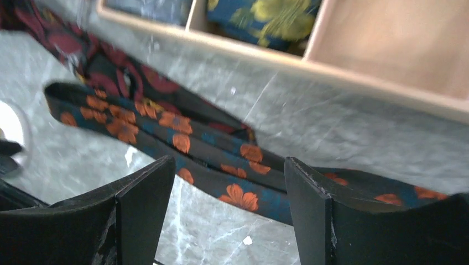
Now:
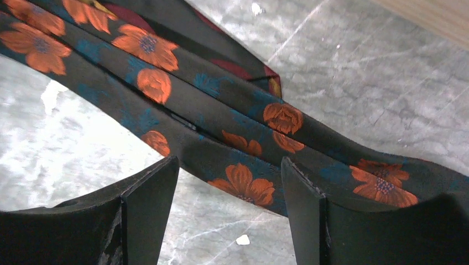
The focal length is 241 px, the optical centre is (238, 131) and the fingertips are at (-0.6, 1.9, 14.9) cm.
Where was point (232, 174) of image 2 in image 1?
[231, 191]
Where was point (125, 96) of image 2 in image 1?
[167, 151]
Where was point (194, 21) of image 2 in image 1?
[200, 103]
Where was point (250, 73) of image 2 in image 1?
[234, 128]
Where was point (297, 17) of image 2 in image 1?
[257, 92]
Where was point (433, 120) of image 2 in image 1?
[357, 141]
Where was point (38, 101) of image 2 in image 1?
[123, 159]
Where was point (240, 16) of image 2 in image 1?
[225, 96]
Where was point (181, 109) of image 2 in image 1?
[197, 154]
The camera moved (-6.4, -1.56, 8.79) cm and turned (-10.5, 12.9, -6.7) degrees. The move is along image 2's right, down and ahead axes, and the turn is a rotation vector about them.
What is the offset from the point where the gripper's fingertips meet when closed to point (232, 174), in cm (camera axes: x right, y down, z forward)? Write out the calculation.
In image 1: (231, 191)
Lens distortion: small
Corrected for the turn = (231, 191) rotated by (10.5, -12.9, 6.7) degrees = (172, 142)
Disparity in x = 172 - 232 = -60 px
Pixels from centre = 172 - 238 = -66 px
Depth = (focal length · move right - pixels from centre · move ahead) / disparity = (241 · (-6.4) - (-66) · 8.79) / (-60) = (-1542.4 - (-580.14)) / (-60) = -962.26 / (-60) = 16.0 cm
Right of the camera = (x - centre x) · depth / focal length = (232 - 238) · 16.0 / 241 = -0.4 cm
Down from the camera = (y - centre y) · depth / focal length = (174 - 131) · 16.0 / 241 = 2.9 cm
Offset = (right, down, depth) - fingertips = (-0.4, 2.9, 16.0) - (-0.6, 1.9, 14.9) = (0.2, 1.0, 1.1) cm
If I closed now, would that point be between the fingertips? maybe
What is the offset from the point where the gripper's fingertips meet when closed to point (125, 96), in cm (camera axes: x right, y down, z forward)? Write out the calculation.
In image 1: (167, 151)
Lens distortion: small
Corrected for the turn = (167, 151) rotated by (10.5, -12.9, 6.7) degrees = (103, 94)
Disparity in x = 103 - 125 = -22 px
Pixels from centre = 103 - 238 = -135 px
Depth = (focal length · move right - pixels from centre · move ahead) / disparity = (241 · (-6.4) - (-135) · 8.79) / (-22) = (-1542.4 - (-1186.65)) / (-22) = -355.75 / (-22) = 16.2 cm
Right of the camera = (x - centre x) · depth / focal length = (125 - 238) · 16.2 / 241 = -7.6 cm
Down from the camera = (y - centre y) · depth / focal length = (96 - 131) · 16.2 / 241 = -2.4 cm
Offset = (right, down, depth) - fingertips = (-7.6, -2.4, 16.2) - (-0.6, 1.9, 14.9) = (-7.0, -4.3, 1.3) cm
If I closed now, would that point be between the fingertips? no
